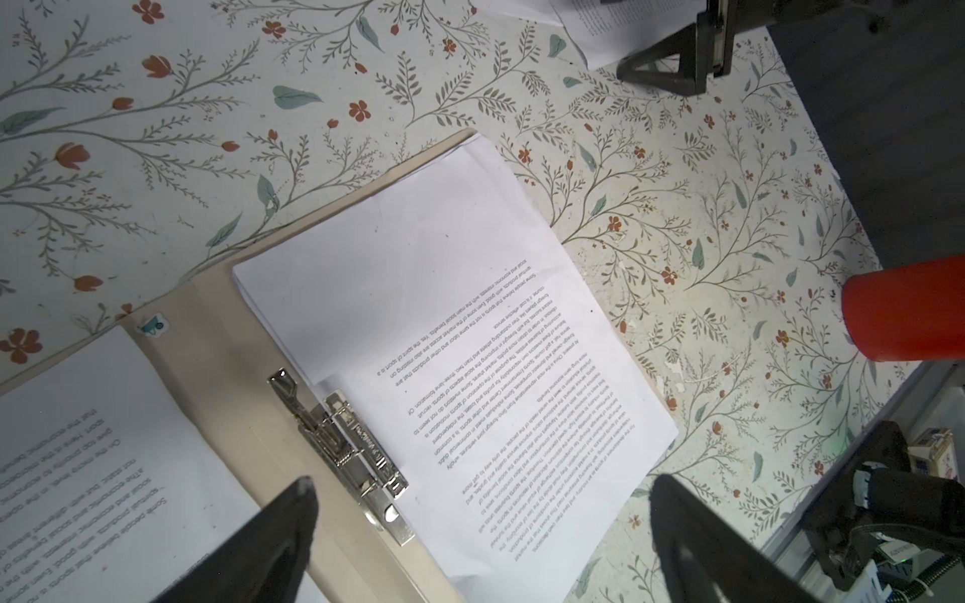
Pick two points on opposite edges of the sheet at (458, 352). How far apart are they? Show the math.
Physical size ~ 29.9 cm
Edges: (357, 204), (593, 549)
Size in the image = sqrt((593 - 357)**2 + (549 - 204)**2) = 418 px
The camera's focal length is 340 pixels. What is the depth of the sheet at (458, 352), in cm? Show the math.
Depth = focal length * physical size / size in the image = 340 * 29.9 / 418 = 24.3 cm
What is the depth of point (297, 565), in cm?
8.5
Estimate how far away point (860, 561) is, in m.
0.334
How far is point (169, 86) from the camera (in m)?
0.225
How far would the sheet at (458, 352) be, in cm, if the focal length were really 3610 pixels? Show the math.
Depth = focal length * physical size / size in the image = 3610 * 29.9 / 418 = 258.2 cm
